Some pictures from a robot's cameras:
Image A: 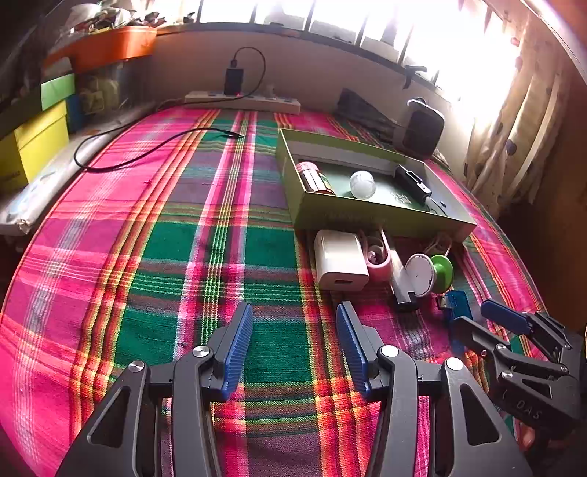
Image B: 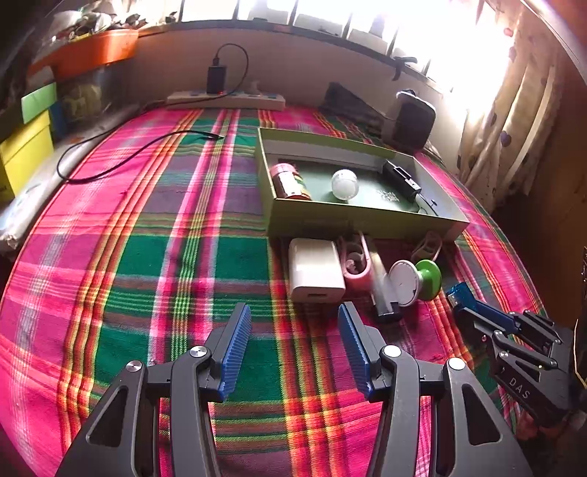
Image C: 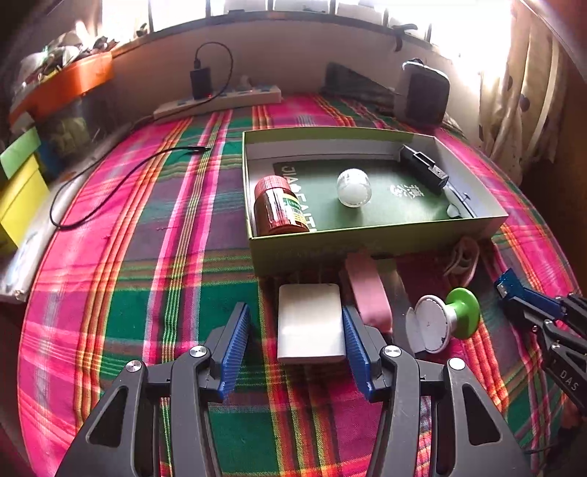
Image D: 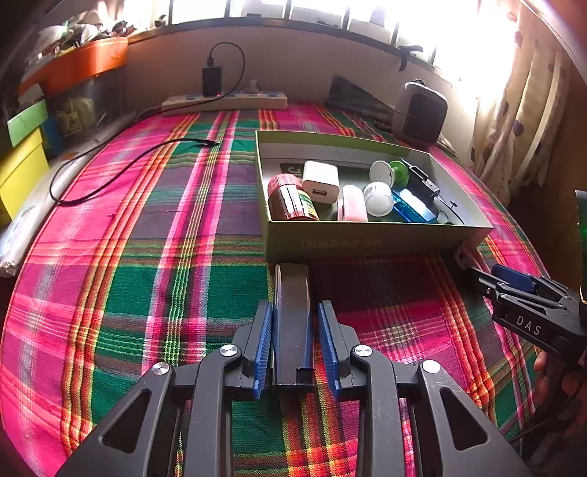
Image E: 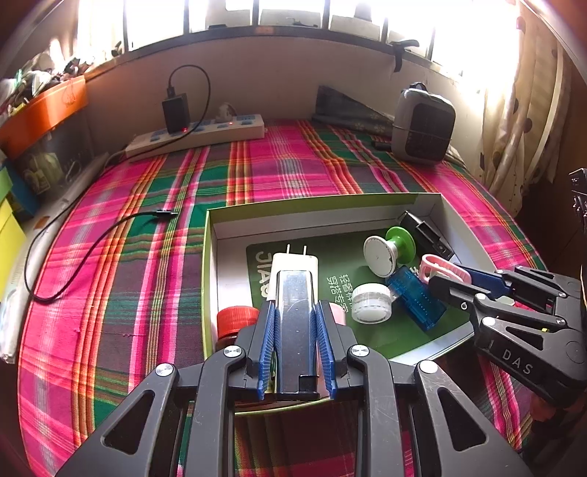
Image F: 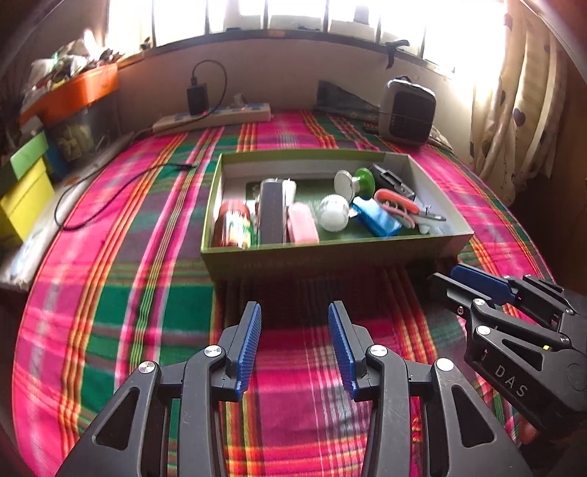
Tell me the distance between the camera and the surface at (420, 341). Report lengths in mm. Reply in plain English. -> That's 138 millimeters.
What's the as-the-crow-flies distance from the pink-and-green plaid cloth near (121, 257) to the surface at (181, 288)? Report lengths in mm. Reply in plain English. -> About 84 millimeters, straight-line.
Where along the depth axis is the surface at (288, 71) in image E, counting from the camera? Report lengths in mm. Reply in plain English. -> 349 millimeters.
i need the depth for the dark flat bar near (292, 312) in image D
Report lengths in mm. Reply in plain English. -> Looks like 116 millimeters.
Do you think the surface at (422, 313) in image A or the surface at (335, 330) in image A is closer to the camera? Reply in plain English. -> the surface at (335, 330) in image A
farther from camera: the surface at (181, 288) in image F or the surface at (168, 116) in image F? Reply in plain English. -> I'd go with the surface at (168, 116) in image F.
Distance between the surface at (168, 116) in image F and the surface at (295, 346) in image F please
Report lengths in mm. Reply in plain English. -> Around 530 millimeters.
